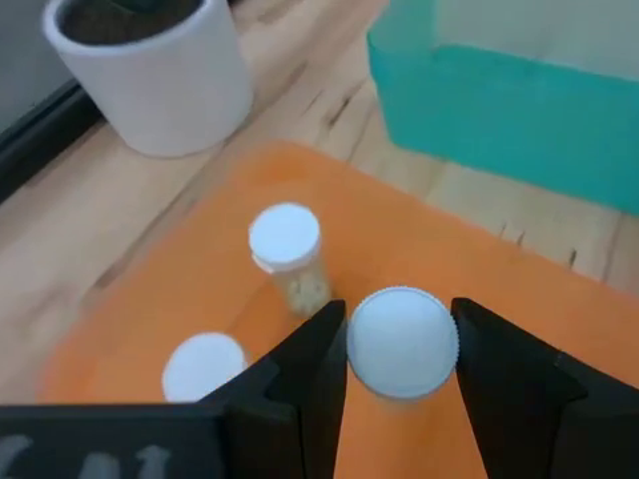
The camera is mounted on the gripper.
For the point at (290, 375) versus the point at (31, 346), closer to the camera is the point at (290, 375).
For the white-capped bottle at (400, 341) versus the point at (314, 153), closer to the camera is the white-capped bottle at (400, 341).
For the point at (601, 377) versus the point at (589, 237), closer to the camera is the point at (601, 377).
